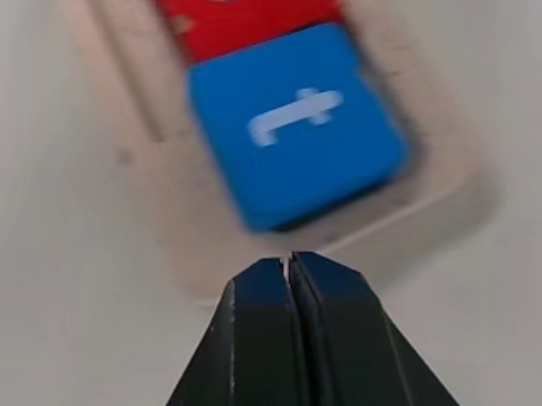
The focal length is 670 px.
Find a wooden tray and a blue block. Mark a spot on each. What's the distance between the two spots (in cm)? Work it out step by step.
Wooden tray: at (123, 37), depth ≈ 13.7 cm
Blue block: at (302, 138), depth ≈ 12.0 cm
Gap across the image ≈ 4.3 cm
Depth gap = 13.7 - 12.0 = 1.7 cm
Distance = sqrt(gap across the image^2 + depth gap^2) = sqrt(4.3^2 + 1.7^2) = 4.6 cm
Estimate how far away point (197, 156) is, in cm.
12.7
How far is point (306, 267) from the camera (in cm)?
9.0
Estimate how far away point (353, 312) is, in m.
0.08
